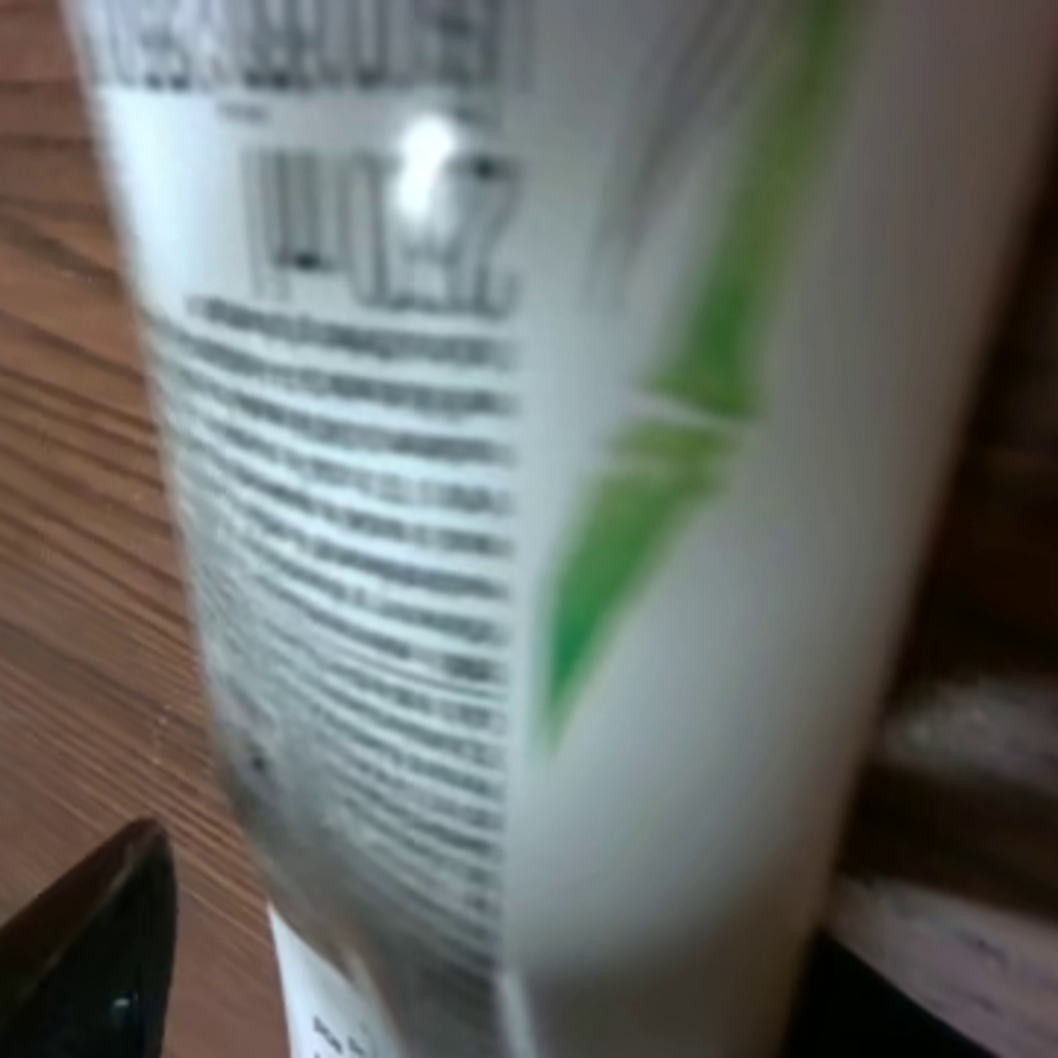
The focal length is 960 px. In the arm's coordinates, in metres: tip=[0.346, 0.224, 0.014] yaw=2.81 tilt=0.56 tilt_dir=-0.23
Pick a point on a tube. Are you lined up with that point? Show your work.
Tube: at (568, 248)
Where the gripper would land: (508, 747)
Error right in the image: about 0.018 m
Error up in the image: about 0.064 m
Image right, in the arm's axes = (cos(yaw), sin(yaw)) = (cos(2.81), sin(2.81)) = (-0.946, 0.326)
Image up, in the arm's axes = (-sin(yaw), cos(yaw)) = (-0.326, -0.946)
Move = error right * image right + error up * image up = 0.018 * (-0.946, 0.326) + 0.064 * (-0.326, -0.946) = (-0.038, -0.055) m
New position = tip + move = (0.346, 0.224) + (-0.038, -0.055) = (0.308, 0.169) m
Length of the move = sqrt((-0.038)^2 + (-0.055)^2) = 0.067 m
Lined up (within 0.02 m)? 0.067 >= 0.02, so no
